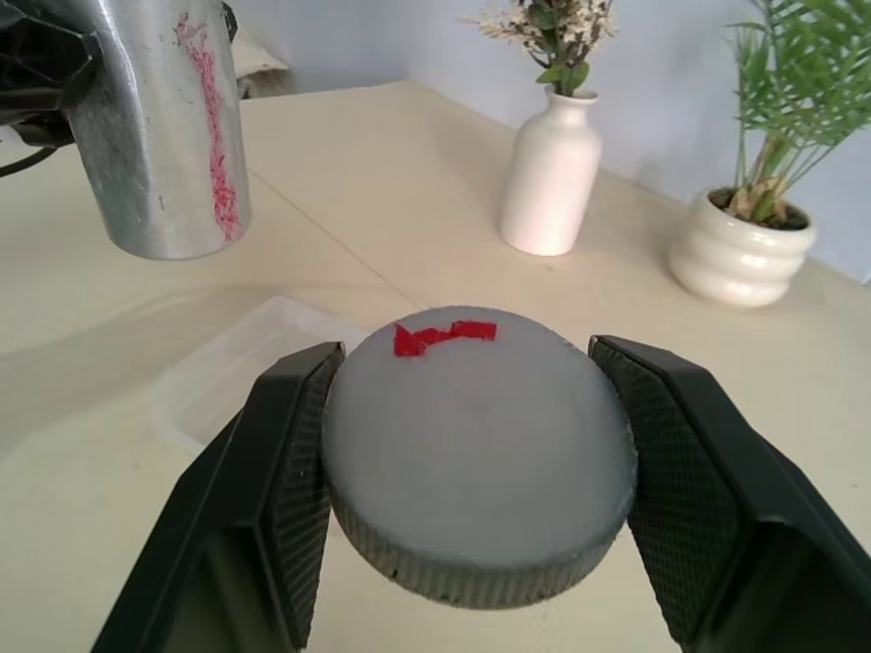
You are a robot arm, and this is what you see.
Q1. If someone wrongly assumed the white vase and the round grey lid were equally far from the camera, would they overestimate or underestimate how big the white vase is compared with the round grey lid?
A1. underestimate

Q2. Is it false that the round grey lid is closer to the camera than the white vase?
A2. no

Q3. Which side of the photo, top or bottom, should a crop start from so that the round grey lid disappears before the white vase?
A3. bottom

